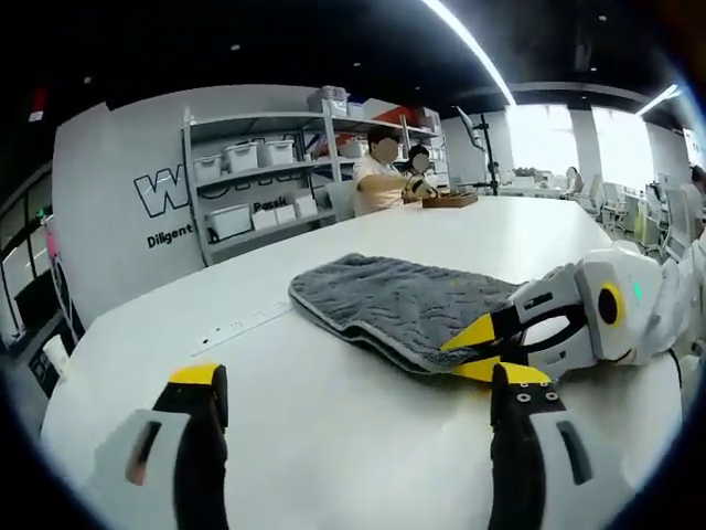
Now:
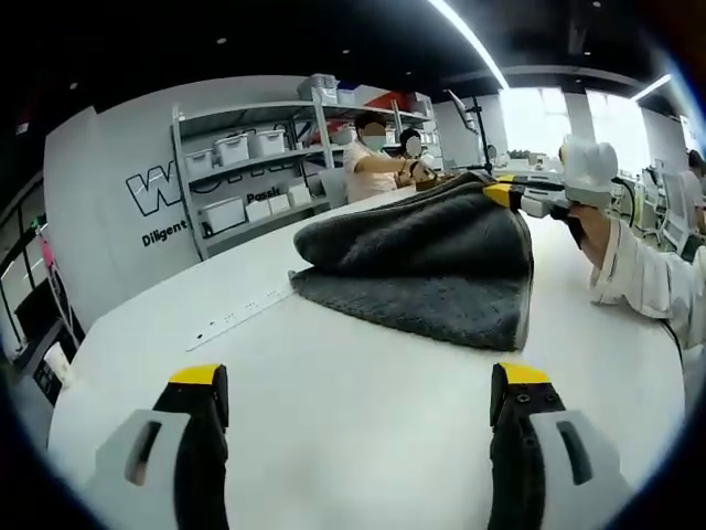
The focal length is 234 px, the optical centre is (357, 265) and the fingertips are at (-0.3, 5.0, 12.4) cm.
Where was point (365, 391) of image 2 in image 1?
[365, 403]
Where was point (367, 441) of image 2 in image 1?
[368, 449]
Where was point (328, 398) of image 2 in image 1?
[329, 407]
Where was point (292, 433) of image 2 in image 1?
[294, 439]
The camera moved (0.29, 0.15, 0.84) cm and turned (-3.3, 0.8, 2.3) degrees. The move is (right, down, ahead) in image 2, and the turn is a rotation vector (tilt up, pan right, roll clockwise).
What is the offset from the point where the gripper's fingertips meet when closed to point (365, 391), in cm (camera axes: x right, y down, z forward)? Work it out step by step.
Match in image 1: (365, 403)
Lens distortion: too large to triangulate
Estimated depth ≈ 17.4 cm
Right of the camera ≈ 0.7 cm
Down from the camera ≈ 10.4 cm
Offset = (right, down, depth) - fingertips = (0.7, 10.4, 17.4) - (-0.3, 5.0, 12.4) = (1.0, 5.4, 5.0) cm
Between the fingers? no
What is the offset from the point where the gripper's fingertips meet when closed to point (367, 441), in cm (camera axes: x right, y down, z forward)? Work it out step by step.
Match in image 1: (368, 449)
Lens distortion: too large to triangulate
Estimated depth ≈ 13.0 cm
Right of the camera ≈ 0.8 cm
Down from the camera ≈ 12.3 cm
Offset = (right, down, depth) - fingertips = (0.8, 12.3, 13.0) - (-0.3, 5.0, 12.4) = (1.1, 7.3, 0.6) cm
Between the fingers? no
